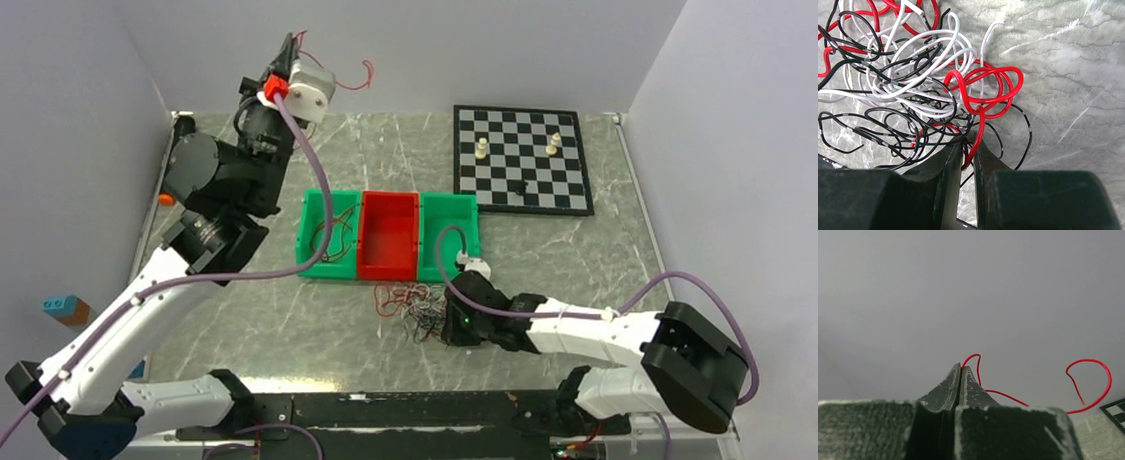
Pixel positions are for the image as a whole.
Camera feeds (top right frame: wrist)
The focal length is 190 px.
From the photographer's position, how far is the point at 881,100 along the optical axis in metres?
0.130

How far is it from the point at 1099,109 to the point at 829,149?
0.292 m

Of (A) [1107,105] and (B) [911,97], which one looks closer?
(A) [1107,105]

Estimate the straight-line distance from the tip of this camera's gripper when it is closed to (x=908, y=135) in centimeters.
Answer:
5.4

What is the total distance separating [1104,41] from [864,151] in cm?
23.8

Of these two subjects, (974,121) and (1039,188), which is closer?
(1039,188)

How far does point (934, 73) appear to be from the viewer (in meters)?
0.123

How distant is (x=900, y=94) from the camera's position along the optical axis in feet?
0.418

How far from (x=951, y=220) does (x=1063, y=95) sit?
95 mm

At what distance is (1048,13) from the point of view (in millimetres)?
104

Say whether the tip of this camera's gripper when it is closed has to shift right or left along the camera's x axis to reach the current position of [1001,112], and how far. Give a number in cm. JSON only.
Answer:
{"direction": "right", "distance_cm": 2.3}

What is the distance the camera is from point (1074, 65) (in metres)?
0.109

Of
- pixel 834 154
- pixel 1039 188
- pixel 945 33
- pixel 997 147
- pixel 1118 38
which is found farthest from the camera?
pixel 834 154

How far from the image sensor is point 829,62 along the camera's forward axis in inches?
6.26

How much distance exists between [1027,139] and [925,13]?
0.113 metres

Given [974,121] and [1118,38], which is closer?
[1118,38]

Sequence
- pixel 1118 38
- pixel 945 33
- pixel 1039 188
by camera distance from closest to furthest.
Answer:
pixel 1039 188 < pixel 1118 38 < pixel 945 33

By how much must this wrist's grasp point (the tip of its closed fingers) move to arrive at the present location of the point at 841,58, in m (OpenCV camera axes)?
(-0.118, -0.069, 0.022)

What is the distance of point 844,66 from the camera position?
17.0 centimetres

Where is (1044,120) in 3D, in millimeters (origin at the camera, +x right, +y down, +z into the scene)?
(47, 5, 127)

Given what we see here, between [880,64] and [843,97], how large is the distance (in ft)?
0.233

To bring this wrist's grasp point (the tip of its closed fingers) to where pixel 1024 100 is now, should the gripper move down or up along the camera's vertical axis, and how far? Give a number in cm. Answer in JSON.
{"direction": "up", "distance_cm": 2.8}

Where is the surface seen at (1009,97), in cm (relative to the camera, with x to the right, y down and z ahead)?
(2.0, -1.0, 11.1)

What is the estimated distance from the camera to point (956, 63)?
130 millimetres

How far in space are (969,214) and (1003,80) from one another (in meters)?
0.139

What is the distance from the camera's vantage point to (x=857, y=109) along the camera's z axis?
190mm

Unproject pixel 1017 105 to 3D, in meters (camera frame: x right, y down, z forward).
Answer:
(0.029, -0.006, 0.130)
